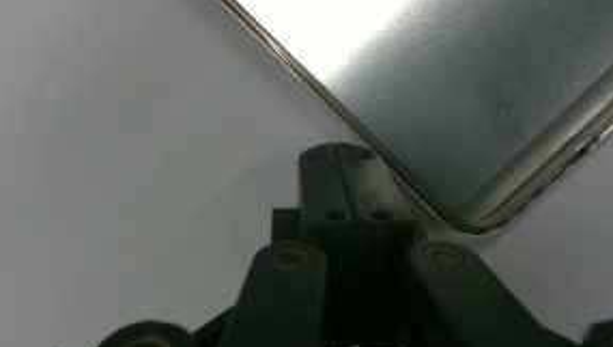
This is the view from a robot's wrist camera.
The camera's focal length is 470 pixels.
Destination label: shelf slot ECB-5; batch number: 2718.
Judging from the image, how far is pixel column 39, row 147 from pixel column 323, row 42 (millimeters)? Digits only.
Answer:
85
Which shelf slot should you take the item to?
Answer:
The item should go to shelf slot ECB-5.
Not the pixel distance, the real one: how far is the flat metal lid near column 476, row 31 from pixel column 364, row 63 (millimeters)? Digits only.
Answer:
27
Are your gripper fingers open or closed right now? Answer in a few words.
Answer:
Closed, fingers together
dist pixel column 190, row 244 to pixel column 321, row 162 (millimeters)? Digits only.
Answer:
50
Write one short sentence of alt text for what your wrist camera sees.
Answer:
A dark robot gripper sits beside the corner of a shiny metal object on a pale surface.
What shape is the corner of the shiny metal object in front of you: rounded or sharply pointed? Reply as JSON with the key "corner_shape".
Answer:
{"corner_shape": "rounded"}
